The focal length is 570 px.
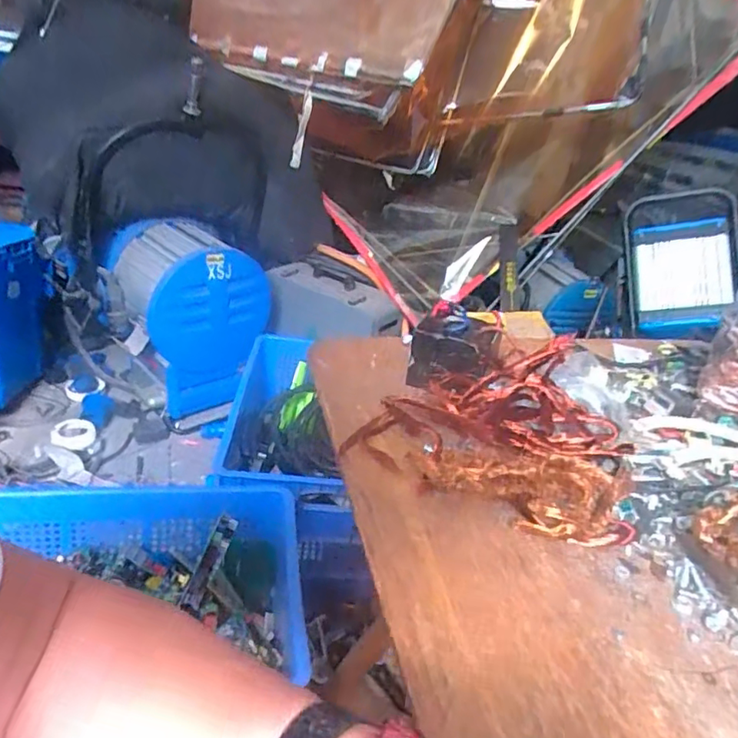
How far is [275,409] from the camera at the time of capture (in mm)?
1413

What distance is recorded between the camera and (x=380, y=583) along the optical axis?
0.394 metres

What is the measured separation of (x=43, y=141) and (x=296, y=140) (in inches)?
23.67

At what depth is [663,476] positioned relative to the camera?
1.668 ft

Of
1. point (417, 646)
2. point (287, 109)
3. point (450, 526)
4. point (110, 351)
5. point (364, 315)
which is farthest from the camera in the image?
point (110, 351)

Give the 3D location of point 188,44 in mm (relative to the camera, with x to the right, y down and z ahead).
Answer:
(-413, -742, 1301)

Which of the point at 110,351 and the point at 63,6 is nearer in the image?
the point at 63,6

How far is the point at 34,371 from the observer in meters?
1.744

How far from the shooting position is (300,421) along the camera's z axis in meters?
1.389

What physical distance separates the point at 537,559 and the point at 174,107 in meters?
1.290

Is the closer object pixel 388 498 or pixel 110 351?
pixel 388 498

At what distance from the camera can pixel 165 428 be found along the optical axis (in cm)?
161.5

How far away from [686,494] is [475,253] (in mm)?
1250

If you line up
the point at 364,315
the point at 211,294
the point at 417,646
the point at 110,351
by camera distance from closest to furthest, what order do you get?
the point at 417,646 → the point at 211,294 → the point at 364,315 → the point at 110,351

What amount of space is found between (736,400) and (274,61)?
3.645 ft

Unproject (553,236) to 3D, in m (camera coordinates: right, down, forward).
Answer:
(0.527, -0.378, 1.620)

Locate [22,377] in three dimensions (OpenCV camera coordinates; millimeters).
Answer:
(-1048, 24, 1720)

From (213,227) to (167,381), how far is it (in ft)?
1.644

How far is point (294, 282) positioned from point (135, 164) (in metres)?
0.552

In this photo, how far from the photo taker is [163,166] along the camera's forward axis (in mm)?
1388

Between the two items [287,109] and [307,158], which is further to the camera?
[307,158]

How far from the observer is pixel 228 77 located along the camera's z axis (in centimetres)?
133.4

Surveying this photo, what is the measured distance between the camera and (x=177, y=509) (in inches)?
38.39
